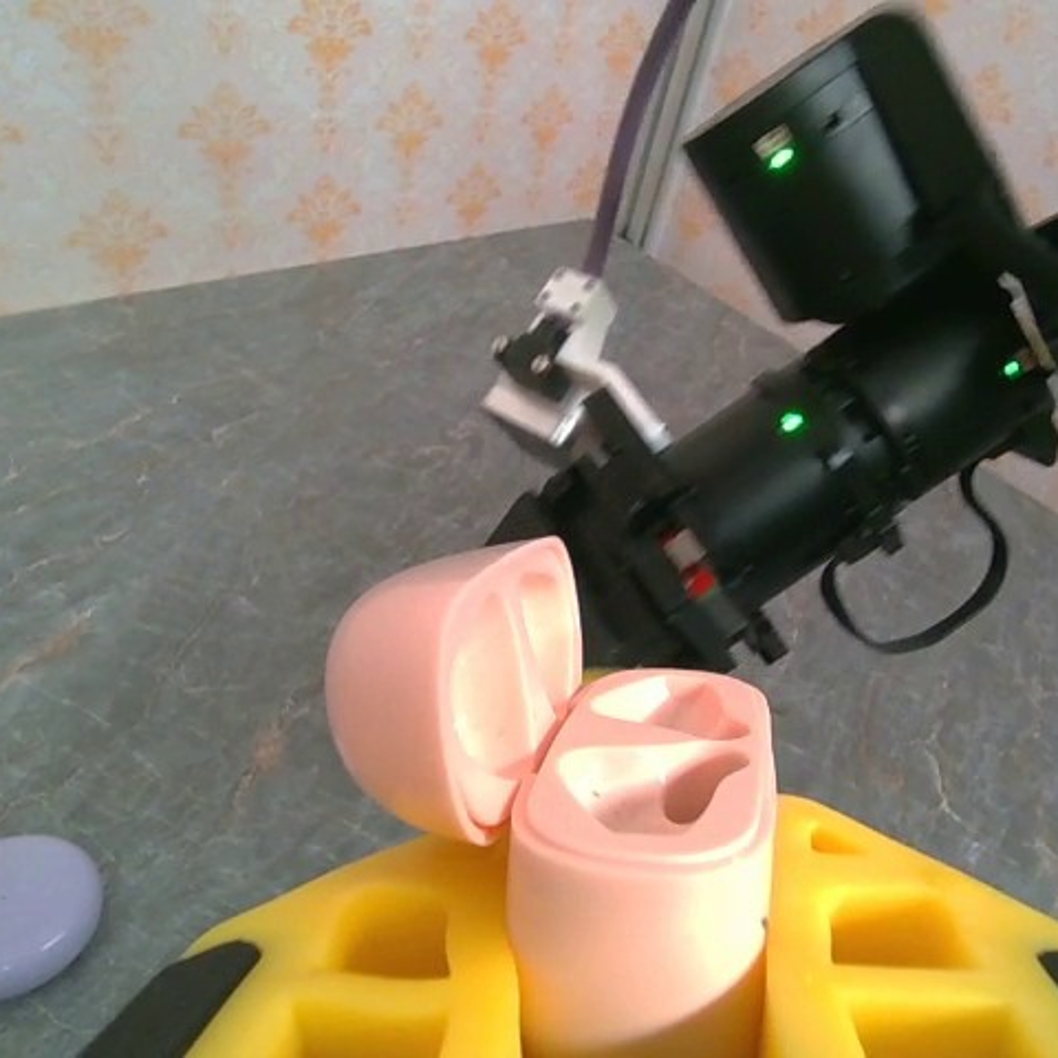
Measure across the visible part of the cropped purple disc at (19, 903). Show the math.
True span ~ 4.8 cm
Opposite edges: (19, 836), (19, 995)
Apparent span = 995 - 836 = 159 px
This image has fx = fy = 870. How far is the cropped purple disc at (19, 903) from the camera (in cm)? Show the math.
Depth = focal length * true span / apparent span = 870 * 4.8 / 159 = 26.3 cm
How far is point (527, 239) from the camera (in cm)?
78.1
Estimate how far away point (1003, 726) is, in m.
0.472
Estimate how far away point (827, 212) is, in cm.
21.9
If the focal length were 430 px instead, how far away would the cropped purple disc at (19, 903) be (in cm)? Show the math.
Depth = focal length * true span / apparent span = 430 * 4.8 / 159 = 13.0 cm
